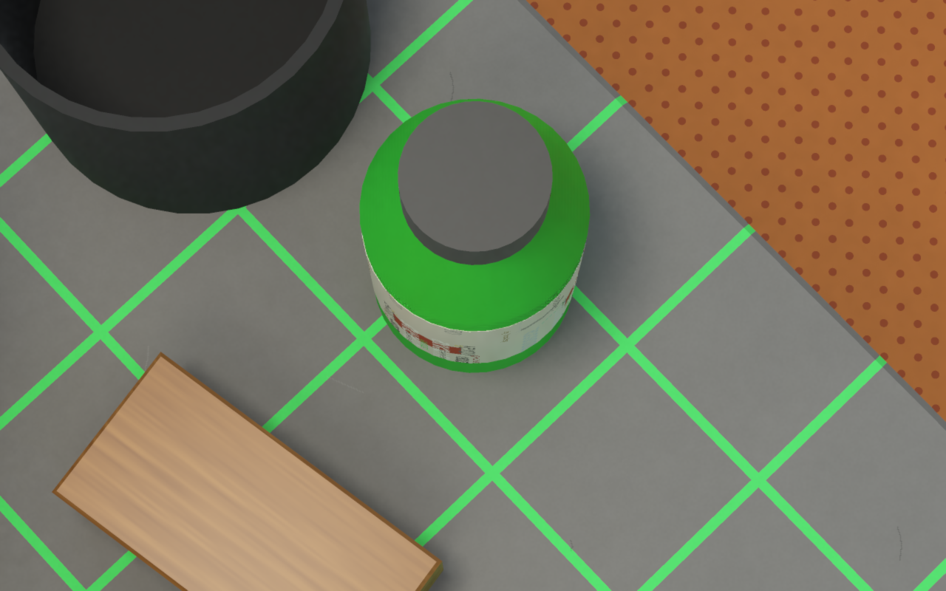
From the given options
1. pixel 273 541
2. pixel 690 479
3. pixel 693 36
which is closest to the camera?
pixel 273 541

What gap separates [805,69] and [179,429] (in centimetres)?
96.8

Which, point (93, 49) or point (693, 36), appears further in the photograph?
point (693, 36)

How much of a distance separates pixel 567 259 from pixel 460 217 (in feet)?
0.113

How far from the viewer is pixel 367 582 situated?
0.482 metres

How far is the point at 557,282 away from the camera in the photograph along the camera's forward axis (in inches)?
17.96

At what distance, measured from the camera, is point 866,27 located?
4.612 feet

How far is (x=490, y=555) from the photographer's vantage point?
1.686 feet

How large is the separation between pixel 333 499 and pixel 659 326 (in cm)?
9.2

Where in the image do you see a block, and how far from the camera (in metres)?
(230,500), 0.485 metres

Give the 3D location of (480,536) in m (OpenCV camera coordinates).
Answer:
(0.002, 0.056, 0.515)

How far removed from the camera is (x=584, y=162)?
1.743ft

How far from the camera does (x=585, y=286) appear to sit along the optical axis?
20.70 inches

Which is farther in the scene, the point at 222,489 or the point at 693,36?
the point at 693,36

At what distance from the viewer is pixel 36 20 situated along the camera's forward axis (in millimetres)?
533

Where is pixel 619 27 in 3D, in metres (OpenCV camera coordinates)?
(0.092, -0.169, 1.405)

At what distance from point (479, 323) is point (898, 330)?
37.37 inches

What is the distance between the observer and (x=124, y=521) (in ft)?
1.588
